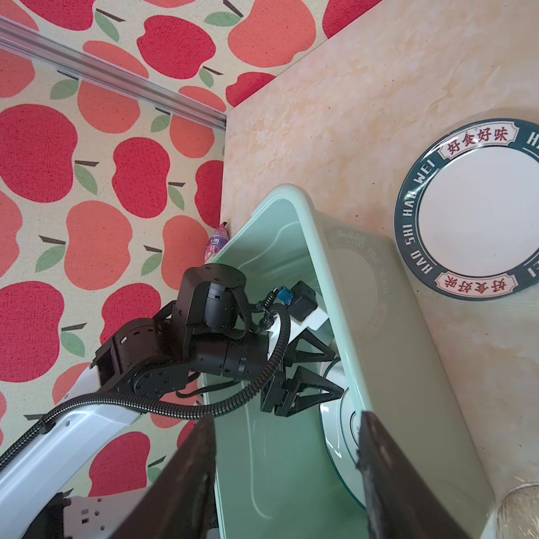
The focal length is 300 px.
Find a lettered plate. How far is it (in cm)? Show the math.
Pixel: (492, 197)
Opposite edges: (469, 124), (511, 293)
Size in the image = sqrt((511 - 469)^2 + (293 - 124)^2) = 174 px
True size ≈ 18.2 cm
Depth = focal length * true size / size in the image = 300 * 18.2 / 174 = 31.4 cm
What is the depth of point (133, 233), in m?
0.741
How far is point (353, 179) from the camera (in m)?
0.476
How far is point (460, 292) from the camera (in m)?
0.337
